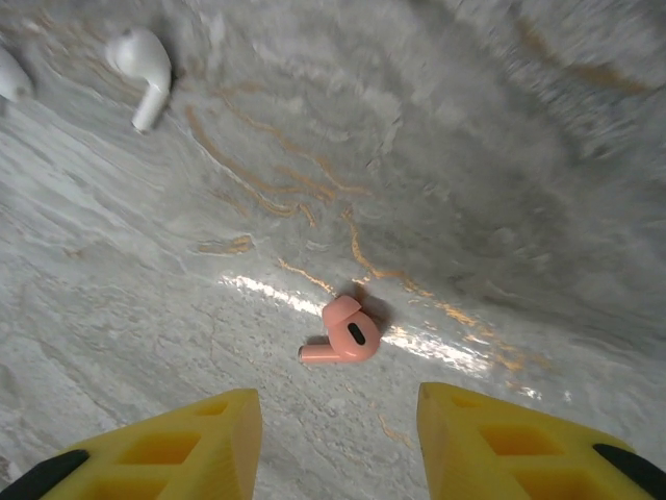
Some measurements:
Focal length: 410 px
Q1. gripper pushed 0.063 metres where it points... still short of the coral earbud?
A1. no

